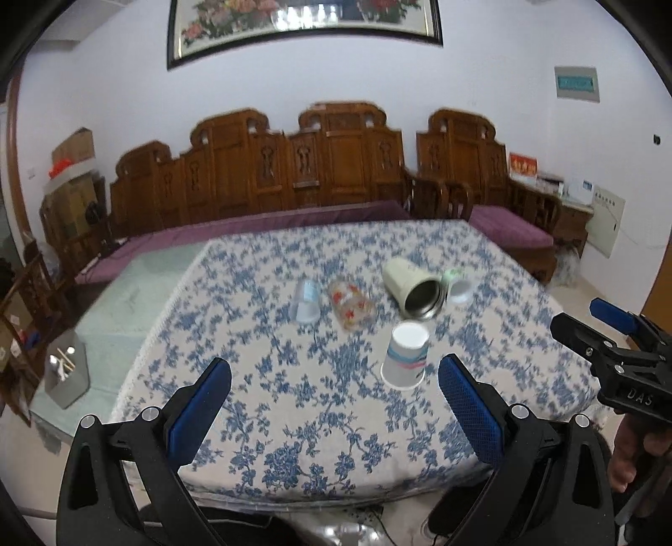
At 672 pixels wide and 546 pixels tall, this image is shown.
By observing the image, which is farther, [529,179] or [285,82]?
[529,179]

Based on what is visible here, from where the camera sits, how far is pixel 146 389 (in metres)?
0.343

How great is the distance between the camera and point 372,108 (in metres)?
1.270

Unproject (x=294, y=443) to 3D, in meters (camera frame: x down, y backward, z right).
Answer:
(0.207, -0.290, -0.054)

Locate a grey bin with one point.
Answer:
(67,373)

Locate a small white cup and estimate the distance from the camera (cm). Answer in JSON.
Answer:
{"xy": [458, 287], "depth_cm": 50.0}

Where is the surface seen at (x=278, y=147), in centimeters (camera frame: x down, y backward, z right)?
(-81.7, -135.1, -33.9)

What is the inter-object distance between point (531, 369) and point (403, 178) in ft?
4.400

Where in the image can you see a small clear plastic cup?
(305,301)

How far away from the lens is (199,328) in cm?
48.1

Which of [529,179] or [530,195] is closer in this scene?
[530,195]

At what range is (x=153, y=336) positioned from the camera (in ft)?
1.507

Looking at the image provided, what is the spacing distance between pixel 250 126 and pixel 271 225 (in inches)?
27.26

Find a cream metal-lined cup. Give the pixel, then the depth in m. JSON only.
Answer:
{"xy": [413, 286], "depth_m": 0.434}

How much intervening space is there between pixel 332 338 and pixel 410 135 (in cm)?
147.5

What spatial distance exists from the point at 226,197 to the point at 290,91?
2.511ft

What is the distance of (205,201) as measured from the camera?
1427mm

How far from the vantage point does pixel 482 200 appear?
148.2 cm

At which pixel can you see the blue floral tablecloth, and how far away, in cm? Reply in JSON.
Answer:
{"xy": [294, 412], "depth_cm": 33.1}

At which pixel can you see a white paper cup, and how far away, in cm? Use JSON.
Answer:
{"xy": [405, 354], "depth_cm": 32.2}

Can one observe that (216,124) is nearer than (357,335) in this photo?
No

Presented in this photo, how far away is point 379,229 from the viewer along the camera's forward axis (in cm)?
86.5

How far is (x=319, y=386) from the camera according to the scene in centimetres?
36.9
